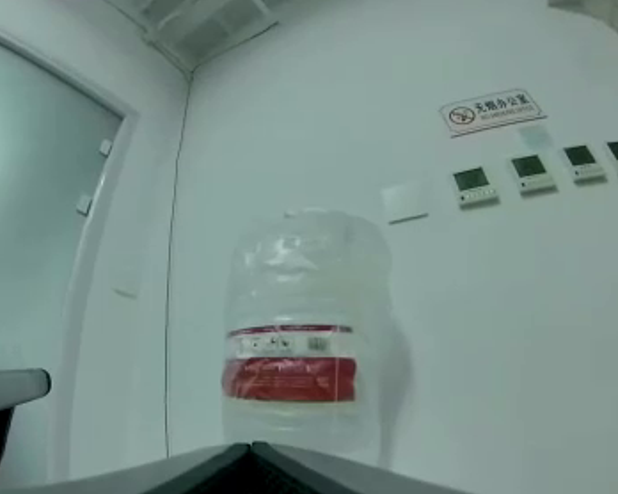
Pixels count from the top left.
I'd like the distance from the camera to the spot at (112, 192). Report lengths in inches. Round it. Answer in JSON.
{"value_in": 39}

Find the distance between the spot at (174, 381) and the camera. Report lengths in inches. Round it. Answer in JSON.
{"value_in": 27}

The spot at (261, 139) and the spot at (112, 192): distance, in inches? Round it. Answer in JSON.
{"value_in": 27}

